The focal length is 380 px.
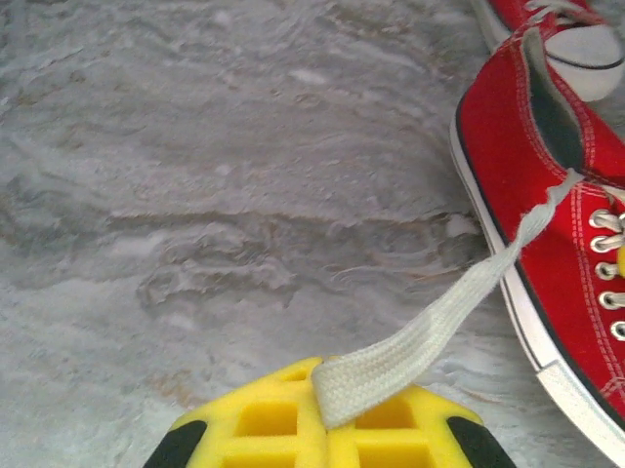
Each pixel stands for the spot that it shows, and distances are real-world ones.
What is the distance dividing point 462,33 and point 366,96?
0.120 m

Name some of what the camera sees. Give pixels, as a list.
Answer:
- flat white lace (439, 317)

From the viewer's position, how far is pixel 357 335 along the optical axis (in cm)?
24.2

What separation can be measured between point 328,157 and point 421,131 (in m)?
0.079

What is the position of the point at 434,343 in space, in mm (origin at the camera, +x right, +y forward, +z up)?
(25, 80, -23)

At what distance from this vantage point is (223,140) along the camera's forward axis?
0.303 metres

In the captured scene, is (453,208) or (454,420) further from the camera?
(453,208)

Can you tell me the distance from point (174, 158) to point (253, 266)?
0.364ft

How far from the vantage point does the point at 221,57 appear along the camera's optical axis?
1.115 ft

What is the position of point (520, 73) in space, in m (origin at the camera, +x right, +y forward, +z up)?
(0.112, 0.210, 0.089)

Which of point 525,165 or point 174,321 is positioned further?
point 174,321

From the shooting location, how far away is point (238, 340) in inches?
9.50

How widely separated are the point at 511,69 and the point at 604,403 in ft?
0.580

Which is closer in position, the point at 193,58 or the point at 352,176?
the point at 352,176

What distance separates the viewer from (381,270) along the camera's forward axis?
0.260m

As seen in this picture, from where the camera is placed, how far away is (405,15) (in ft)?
1.186

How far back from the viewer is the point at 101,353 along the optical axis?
238 mm

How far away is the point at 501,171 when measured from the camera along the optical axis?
21.4 centimetres
